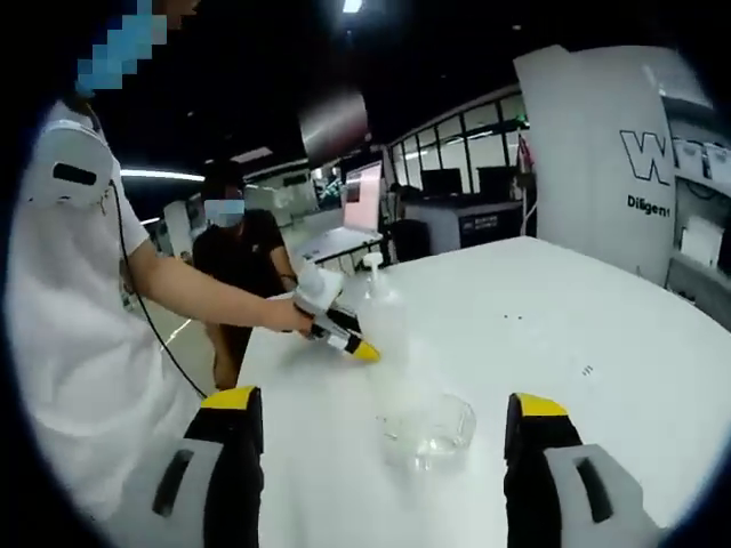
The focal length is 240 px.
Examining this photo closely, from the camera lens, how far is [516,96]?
2.275 metres

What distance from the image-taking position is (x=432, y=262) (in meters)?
0.873

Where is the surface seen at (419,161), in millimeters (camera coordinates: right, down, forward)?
(917, -2598, 4695)

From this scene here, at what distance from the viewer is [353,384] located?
37.9cm

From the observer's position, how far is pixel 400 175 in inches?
202.67

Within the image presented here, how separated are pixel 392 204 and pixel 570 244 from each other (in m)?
2.790

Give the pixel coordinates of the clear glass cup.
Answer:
(432,433)

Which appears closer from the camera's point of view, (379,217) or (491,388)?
(491,388)

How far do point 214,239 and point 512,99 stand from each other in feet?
13.015

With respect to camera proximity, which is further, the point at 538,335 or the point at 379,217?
the point at 379,217

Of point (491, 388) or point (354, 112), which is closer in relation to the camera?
point (491, 388)

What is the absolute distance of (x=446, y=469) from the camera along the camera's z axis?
0.701ft

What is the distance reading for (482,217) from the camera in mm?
2338

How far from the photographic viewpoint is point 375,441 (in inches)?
10.65

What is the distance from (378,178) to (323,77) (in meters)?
0.424

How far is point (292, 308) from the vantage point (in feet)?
1.301

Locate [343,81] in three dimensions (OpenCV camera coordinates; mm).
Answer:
(-96, -570, 507)

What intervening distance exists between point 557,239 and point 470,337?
3047mm
